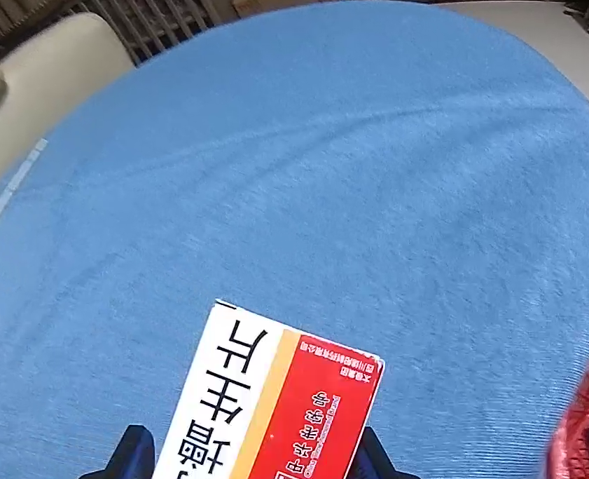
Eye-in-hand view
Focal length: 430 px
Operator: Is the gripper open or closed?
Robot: It is partly open, with its fingers on either side of a box.
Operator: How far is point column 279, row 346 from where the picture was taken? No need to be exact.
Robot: Approximately 106mm.
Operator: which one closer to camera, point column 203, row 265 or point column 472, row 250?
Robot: Point column 472, row 250.
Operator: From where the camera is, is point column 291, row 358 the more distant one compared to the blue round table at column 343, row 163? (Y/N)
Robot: N.
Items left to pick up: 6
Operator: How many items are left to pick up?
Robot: There are 6 items left to pick up.
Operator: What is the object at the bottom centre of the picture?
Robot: A small box with Chinese writing
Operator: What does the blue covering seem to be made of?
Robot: Woven cloth or fabric
